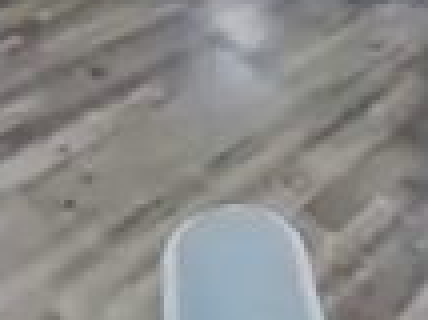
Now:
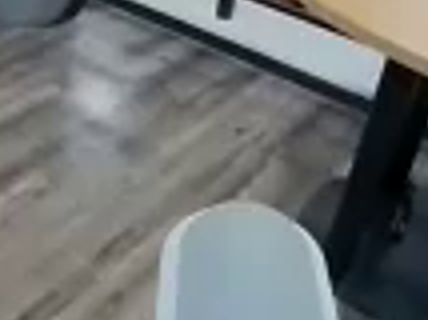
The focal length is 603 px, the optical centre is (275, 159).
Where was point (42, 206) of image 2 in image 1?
[158, 114]
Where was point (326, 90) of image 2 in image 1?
out of view
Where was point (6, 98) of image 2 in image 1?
[131, 13]
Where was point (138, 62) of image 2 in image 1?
out of view
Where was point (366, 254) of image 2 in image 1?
out of view
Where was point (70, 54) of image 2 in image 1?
out of view
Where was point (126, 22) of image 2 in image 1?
out of view
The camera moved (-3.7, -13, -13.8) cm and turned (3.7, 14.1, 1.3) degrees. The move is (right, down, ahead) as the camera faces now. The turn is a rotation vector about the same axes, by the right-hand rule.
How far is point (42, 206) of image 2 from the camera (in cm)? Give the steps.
Match in image 1: (158, 114)
Lens distortion: too large to triangulate
Estimated depth ≈ 150.1 cm
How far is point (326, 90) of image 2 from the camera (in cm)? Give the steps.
Match in image 1: out of view, so can't triangulate
Estimated depth ≈ 215.5 cm
